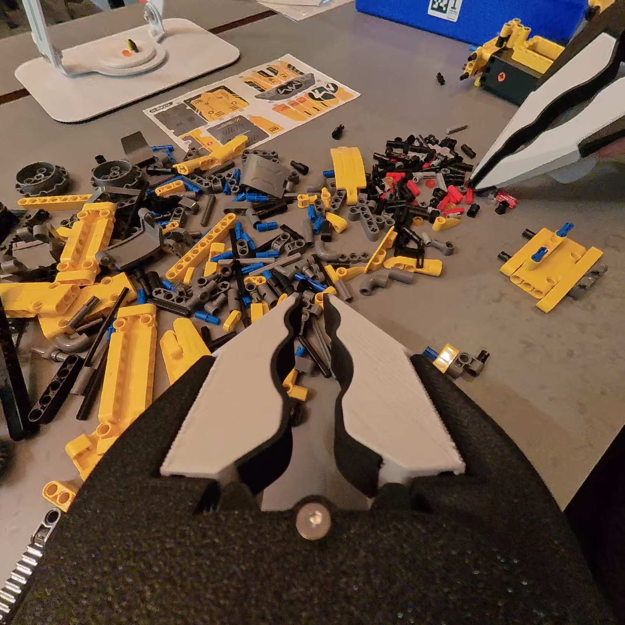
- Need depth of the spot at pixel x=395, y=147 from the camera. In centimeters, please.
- I'd estimate 28.9 centimeters.
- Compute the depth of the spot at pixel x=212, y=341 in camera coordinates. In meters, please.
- 0.189 meters, roughly.
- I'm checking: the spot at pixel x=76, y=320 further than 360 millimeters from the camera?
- No
